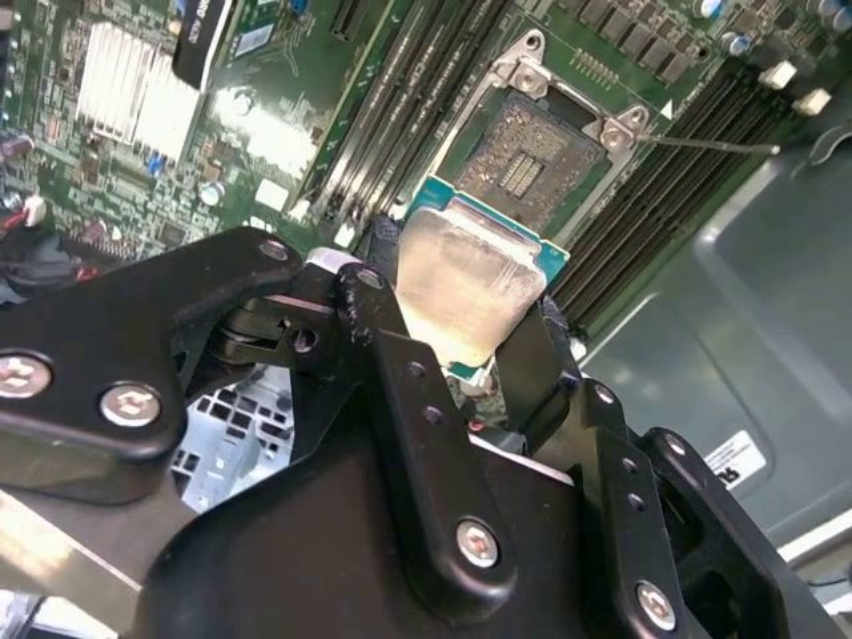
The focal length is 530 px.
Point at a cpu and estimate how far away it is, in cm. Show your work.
Pixel: (469, 282)
Edge pixels: (399, 239), (520, 320)
Size in the image = sqrt((520 - 399)**2 + (320 - 239)**2) = 146 px
True size ~ 4.1 cm
Depth = focal length * true size / size in the image = 530 * 4.1 / 146 = 14.9 cm
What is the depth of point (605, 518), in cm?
7.9
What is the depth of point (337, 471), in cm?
7.0
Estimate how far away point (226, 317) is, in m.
0.098
